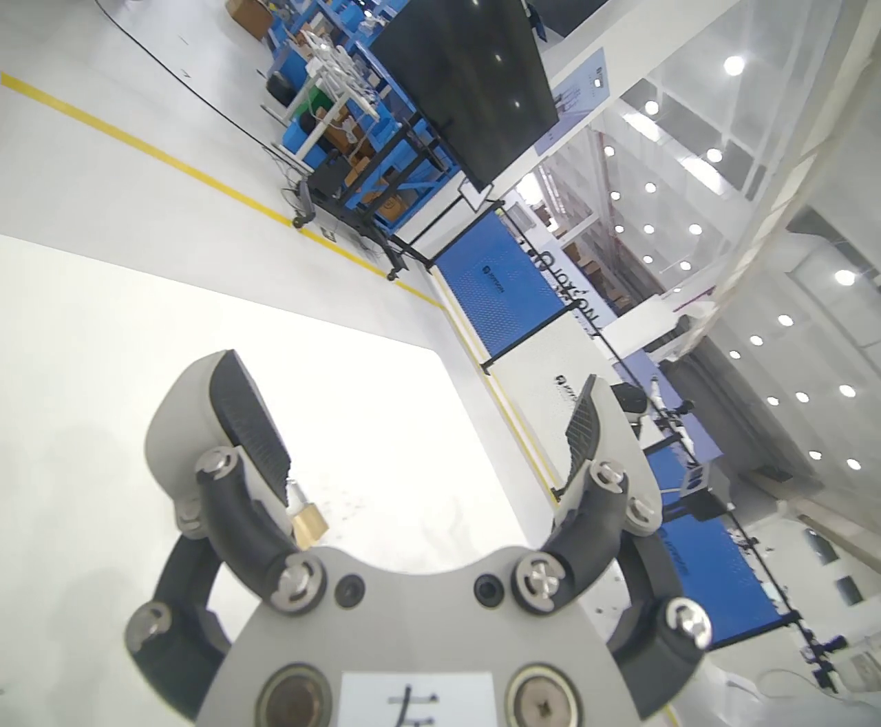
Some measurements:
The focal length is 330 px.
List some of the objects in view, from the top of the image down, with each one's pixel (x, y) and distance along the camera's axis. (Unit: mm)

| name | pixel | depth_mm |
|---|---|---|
| cardboard box | [299, 39] | 3141 |
| large black tv screen | [473, 69] | 1654 |
| cardboard box | [337, 136] | 2582 |
| blue plastic bin | [292, 138] | 2668 |
| black tv stand | [325, 188] | 2252 |
| cardboard box | [394, 206] | 3272 |
| blue partition panel | [500, 290] | 3608 |
| white partition panel | [544, 376] | 3208 |
| brass padlock | [309, 525] | 342 |
| blue partition panel | [712, 571] | 2301 |

